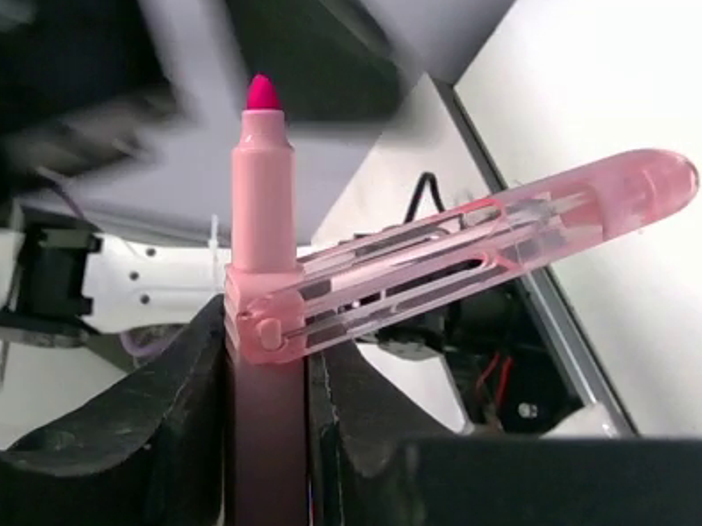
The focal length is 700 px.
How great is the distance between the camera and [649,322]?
0.47 m

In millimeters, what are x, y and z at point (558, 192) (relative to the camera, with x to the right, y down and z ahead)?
(35, -12, 120)

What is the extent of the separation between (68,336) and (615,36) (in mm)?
460

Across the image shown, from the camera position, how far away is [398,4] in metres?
0.68

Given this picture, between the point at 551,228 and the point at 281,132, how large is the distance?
0.05 meters

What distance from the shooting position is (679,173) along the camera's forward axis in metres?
0.12

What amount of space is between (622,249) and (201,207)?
1.593ft

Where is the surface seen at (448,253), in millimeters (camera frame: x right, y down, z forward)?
(15, -2, 112)

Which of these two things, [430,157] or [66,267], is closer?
[66,267]

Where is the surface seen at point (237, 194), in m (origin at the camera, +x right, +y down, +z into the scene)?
(-0.019, -0.011, 0.113)

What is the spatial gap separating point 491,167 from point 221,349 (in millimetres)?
559

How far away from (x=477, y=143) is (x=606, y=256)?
0.21m

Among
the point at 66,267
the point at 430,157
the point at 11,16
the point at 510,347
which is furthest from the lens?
the point at 430,157

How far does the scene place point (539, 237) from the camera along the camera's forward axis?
118 mm

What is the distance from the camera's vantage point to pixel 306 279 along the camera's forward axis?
109mm

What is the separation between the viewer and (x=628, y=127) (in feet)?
1.67

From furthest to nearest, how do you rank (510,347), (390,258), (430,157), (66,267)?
1. (430,157)
2. (510,347)
3. (66,267)
4. (390,258)

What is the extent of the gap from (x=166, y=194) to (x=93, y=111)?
650 mm

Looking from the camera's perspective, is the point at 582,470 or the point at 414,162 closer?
the point at 582,470

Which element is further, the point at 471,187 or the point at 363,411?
the point at 471,187

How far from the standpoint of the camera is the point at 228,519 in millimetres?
108

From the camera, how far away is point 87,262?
1.587 ft

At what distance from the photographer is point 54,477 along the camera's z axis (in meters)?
0.04
